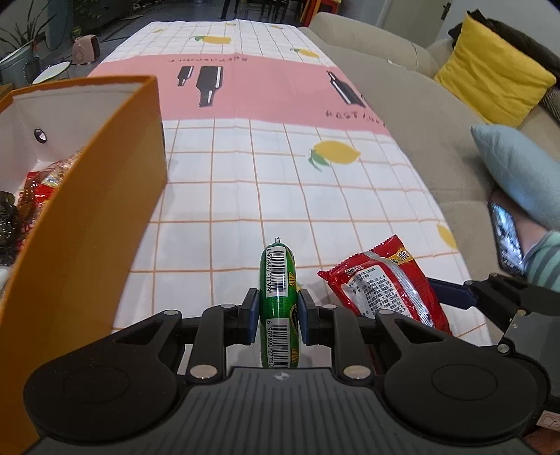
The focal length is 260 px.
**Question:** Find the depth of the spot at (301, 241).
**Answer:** ~24.6 cm

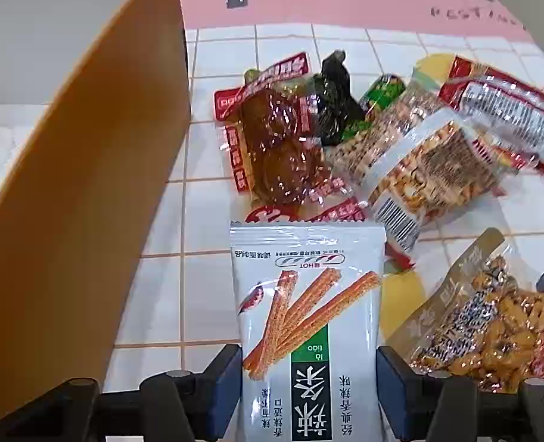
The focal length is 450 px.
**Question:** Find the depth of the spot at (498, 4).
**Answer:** ~41.6 cm

